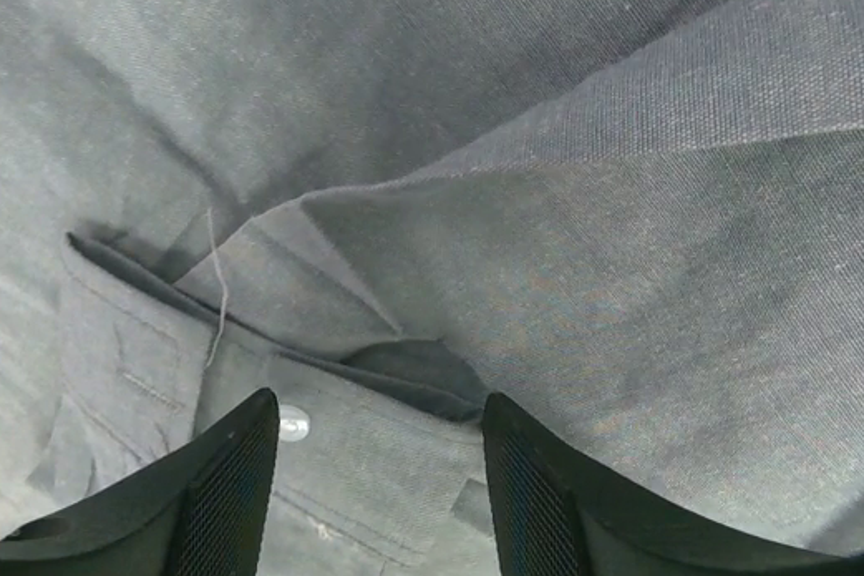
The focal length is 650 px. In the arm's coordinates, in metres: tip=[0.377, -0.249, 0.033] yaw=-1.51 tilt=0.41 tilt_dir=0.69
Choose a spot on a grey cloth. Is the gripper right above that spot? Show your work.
Grey cloth: at (569, 153)
Spot straight below the gripper: (380, 402)
Offset right in the image ≈ 0.034 m
Offset up in the image ≈ 0.063 m
Image right, in the arm's axes = (cos(yaw), sin(yaw)) = (cos(-1.51), sin(-1.51)) = (0.061, -0.998)
Image up, in the arm's axes = (-sin(yaw), cos(yaw)) = (0.998, 0.061)
Move = offset right × image right + offset up × image up = 0.034 × (0.061, -0.998) + 0.063 × (0.998, 0.061) = (0.065, -0.030) m
New position = tip + move = (0.377, -0.249) + (0.065, -0.030) = (0.442, -0.279) m
Length of the move = √(0.065² + (-0.030)²) = 0.072 m
Lined up (within 0.02 m)? 0.072 ≥ 0.02, so no
